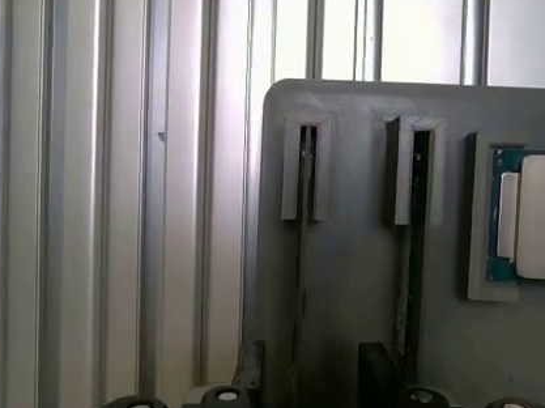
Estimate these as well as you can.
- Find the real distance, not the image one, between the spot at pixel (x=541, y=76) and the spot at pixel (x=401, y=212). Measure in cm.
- 8.1 cm
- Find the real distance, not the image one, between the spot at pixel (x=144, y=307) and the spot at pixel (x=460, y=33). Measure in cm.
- 16.0 cm
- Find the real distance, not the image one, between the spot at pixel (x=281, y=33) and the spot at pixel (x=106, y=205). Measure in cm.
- 9.5 cm
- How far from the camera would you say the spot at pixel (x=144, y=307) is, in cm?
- 20.3 cm
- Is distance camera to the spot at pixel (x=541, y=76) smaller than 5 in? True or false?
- False
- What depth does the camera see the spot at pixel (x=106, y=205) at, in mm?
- 201 mm
